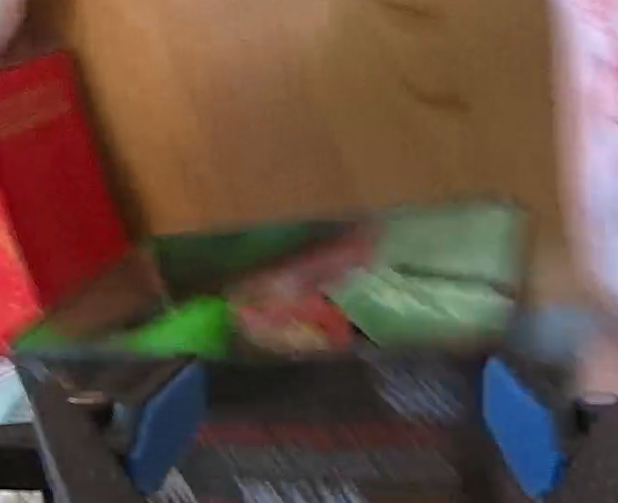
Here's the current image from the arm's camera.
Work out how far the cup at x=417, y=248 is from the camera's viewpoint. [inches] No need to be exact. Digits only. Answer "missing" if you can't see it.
missing

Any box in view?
yes

